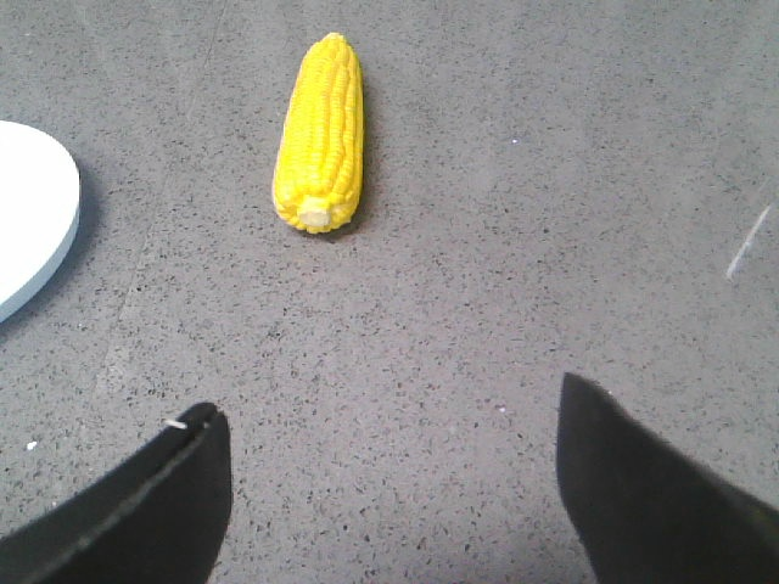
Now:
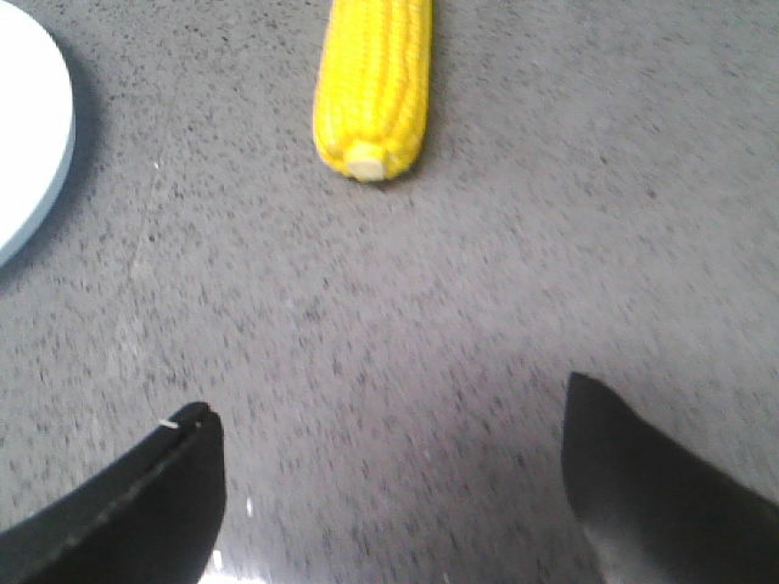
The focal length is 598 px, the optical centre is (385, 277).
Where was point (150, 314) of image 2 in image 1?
[135, 344]
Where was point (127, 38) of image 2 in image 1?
[125, 151]
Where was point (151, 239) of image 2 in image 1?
[139, 289]
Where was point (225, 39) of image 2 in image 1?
[204, 148]
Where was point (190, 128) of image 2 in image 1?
[174, 209]
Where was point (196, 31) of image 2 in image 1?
[181, 143]
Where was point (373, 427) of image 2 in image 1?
[326, 417]
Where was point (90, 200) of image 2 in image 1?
[89, 265]
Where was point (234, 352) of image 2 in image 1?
[206, 367]
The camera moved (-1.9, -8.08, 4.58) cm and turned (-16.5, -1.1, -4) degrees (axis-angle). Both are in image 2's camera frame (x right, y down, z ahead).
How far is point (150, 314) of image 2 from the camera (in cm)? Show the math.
Match in image 1: (135, 344)
Lens distortion: small
With the camera's turn undone = (135, 344) rotated by (16.5, 1.1, 4) degrees = (147, 153)
Disparity in y = 153 − 314 = -161 px
Pixels from centre = 153 − 277 = -124 px
Depth = (focal length × move down − pixels from centre × move ahead) ÷ disparity = (598 × (-8.08) − (-124) × 4.58) ÷ (-161) = (-4831.84 − (-567.92)) ÷ (-161) = -4263.92 ÷ (-161) = 26.5 cm
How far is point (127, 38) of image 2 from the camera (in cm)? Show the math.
Match in image 1: (125, 151)
Lens distortion: small
With the camera's turn undone = (125, 151) rotated by (16.5, 1.1, 4) degrees = (126, -65)
Disparity in y = -65 − 38 = -103 px
Pixels from centre = -65 − 277 = -342 px
Depth = (focal length × move down − pixels from centre × move ahead) ÷ disparity = (598 × (-8.08) − (-342) × 4.58) ÷ (-103) = (-4831.84 − (-1566.36)) ÷ (-103) = -3265.48 ÷ (-103) = 31.7 cm
